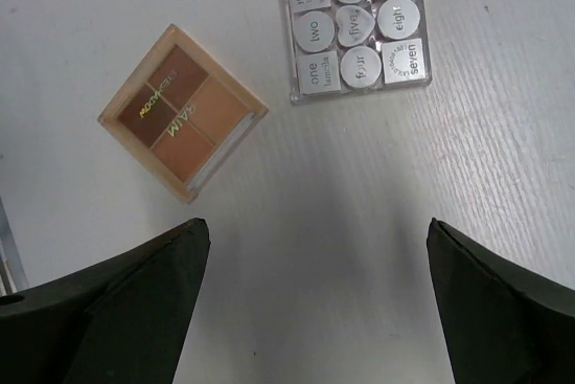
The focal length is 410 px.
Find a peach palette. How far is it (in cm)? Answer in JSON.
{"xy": [180, 114], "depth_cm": 21.8}
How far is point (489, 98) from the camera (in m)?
0.20
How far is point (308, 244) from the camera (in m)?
0.22
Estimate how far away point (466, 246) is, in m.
0.12
